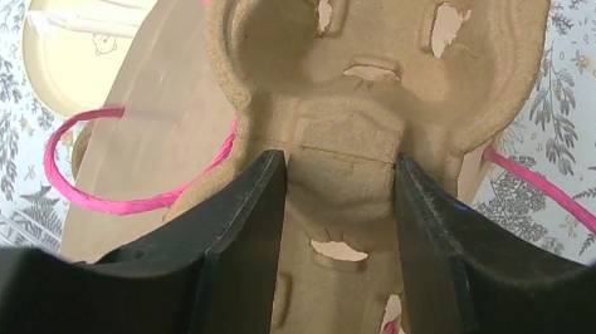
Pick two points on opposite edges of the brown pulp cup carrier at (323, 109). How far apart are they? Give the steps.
True size: about 7.9 cm
Opposite edges: (223, 92), (491, 139)
Size in the image = sqrt((491 - 223)^2 + (139 - 92)^2) = 272 px
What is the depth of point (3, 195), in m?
0.580
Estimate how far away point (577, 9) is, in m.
0.407
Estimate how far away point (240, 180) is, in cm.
11.6
